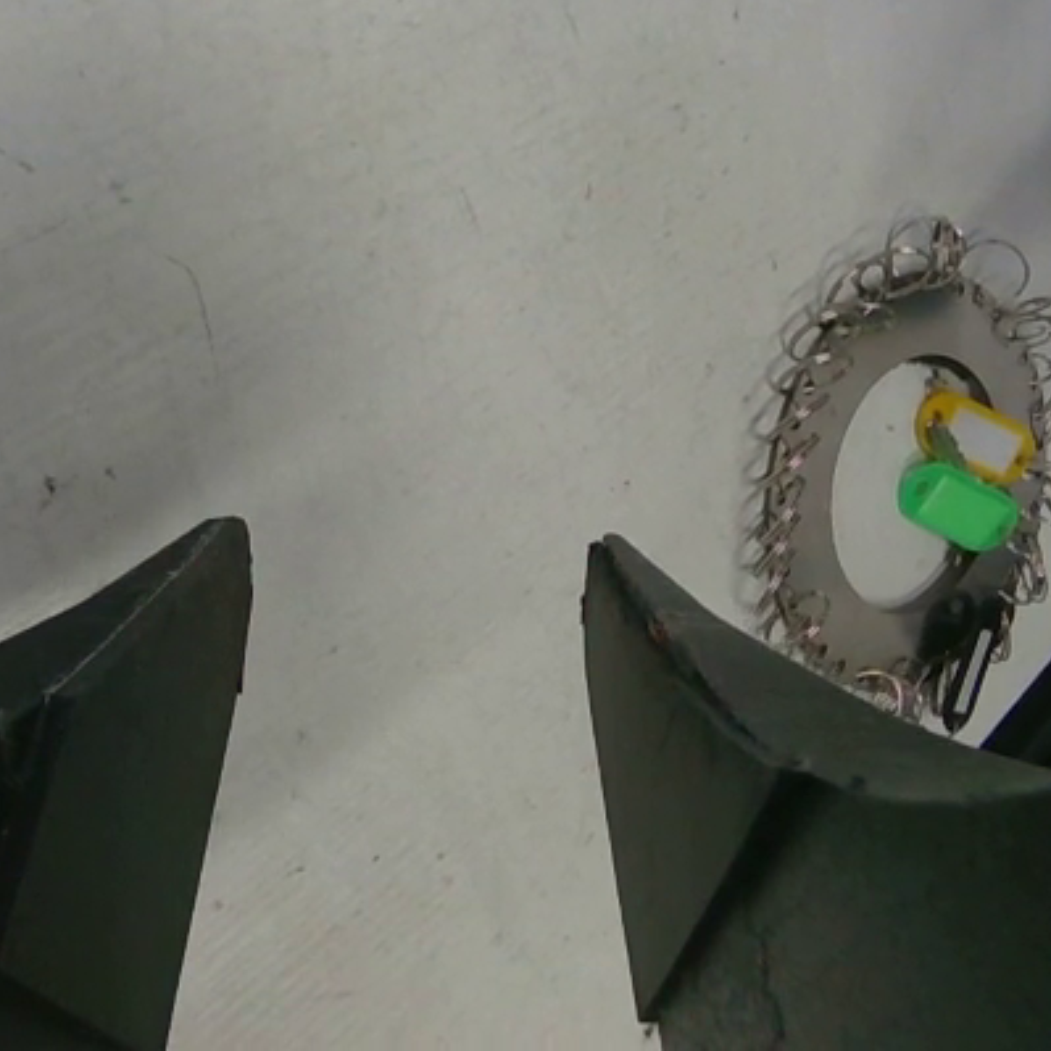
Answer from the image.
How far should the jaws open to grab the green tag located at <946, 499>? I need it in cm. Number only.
2.3
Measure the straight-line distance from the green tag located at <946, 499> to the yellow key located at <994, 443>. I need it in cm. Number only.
2.9
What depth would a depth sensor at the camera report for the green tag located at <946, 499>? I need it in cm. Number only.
34.5
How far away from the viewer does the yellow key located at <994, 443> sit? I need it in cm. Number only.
35.4
